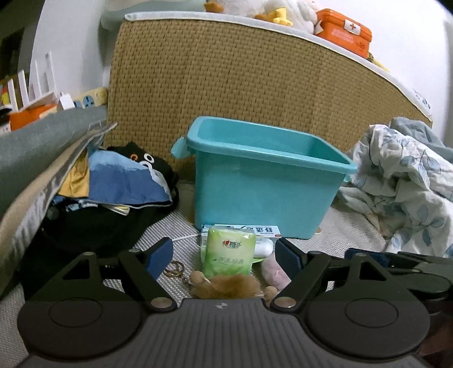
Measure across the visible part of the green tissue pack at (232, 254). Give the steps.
True size ≈ 5.5 cm
Edges: (205, 251), (253, 257)
Size in the image = √((253 - 205)² + (257 - 251)²) = 48 px
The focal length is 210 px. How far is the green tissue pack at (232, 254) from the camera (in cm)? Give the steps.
Depth = focal length · true size / size in the image = 210 · 5.5 / 48 = 24.1 cm
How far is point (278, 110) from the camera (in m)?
0.491
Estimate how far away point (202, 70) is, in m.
0.444
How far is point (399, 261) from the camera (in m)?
0.142
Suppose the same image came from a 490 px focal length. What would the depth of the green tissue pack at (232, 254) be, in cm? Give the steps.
Depth = focal length · true size / size in the image = 490 · 5.5 / 48 = 56.1 cm
